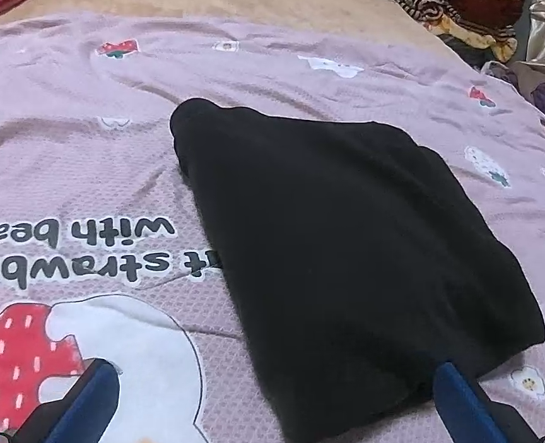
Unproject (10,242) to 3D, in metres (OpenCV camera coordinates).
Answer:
(-0.176, 0.010, 0.219)

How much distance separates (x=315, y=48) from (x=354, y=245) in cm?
44.1

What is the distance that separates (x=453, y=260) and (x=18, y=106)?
0.393 m

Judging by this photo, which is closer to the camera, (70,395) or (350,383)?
(70,395)

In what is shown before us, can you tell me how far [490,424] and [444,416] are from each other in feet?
0.089

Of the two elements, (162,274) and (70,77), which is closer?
(162,274)

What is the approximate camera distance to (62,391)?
16.7 cm

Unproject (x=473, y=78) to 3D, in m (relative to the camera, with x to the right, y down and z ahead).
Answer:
(0.392, -0.290, 0.659)

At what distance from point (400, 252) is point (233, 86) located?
28.9cm

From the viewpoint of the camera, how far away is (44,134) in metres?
0.288

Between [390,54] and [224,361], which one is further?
[390,54]

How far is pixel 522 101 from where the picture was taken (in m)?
0.641

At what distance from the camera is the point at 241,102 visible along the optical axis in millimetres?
391

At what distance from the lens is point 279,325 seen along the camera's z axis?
0.175 m

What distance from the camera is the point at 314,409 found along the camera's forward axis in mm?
155

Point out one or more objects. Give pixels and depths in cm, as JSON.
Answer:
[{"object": "black garment", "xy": [351, 260], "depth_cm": 19.1}, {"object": "bed", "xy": [23, 209], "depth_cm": 23.8}]

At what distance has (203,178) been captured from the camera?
252 mm

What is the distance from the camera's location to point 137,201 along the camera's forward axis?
26.6 centimetres
